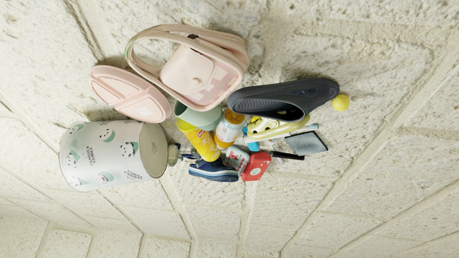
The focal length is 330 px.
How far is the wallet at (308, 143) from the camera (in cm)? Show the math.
Opposite edges: (284, 138), (327, 150)
Actual size across the line of sight ≈ 13.8 cm
Size in pixels = sqrt((327 - 284)^2 + (150 - 138)^2) = 45 px
Distance from the camera = focal length * actual size / size in pixels = 330 * 13.8 / 45 = 101.2 cm
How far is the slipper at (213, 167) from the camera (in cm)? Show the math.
Opposite edges: (188, 167), (237, 172)
Actual size across the line of sight ≈ 17.8 cm
Size in pixels = sqrt((237 - 188)^2 + (172 - 167)^2) = 49 px
Distance from the camera = focal length * actual size / size in pixels = 330 * 17.8 / 49 = 119.9 cm
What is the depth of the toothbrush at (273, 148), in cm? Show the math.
Opposite edges: (270, 139), (282, 165)
Actual size across the line of sight ≈ 9.5 cm
Size in pixels = sqrt((282 - 270)^2 + (165 - 139)^2) = 29 px
Distance from the camera = focal length * actual size / size in pixels = 330 * 9.5 / 29 = 108.1 cm
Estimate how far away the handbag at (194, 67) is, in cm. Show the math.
Opposite edges: (125, 58), (249, 59)
Actual size across the line of sight ≈ 25.5 cm
Size in pixels = sqrt((249 - 125)^2 + (59 - 58)^2) = 124 px
Distance from the camera = focal length * actual size / size in pixels = 330 * 25.5 / 124 = 67.9 cm
